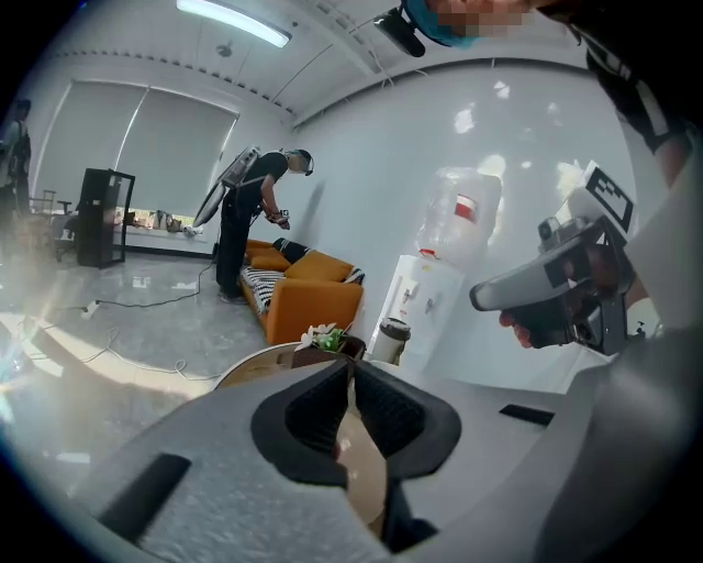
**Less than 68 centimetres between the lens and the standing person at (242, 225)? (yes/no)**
No.

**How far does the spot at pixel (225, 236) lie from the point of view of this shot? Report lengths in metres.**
I'd estimate 1.165 metres.

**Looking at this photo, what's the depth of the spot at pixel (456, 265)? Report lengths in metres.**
0.719 metres or so.

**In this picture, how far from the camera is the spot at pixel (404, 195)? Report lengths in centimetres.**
Estimated at 110.0 centimetres.

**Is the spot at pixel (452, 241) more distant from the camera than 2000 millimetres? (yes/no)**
No.

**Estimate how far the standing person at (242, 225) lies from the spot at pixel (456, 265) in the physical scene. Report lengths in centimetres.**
The distance is about 152.7 centimetres.

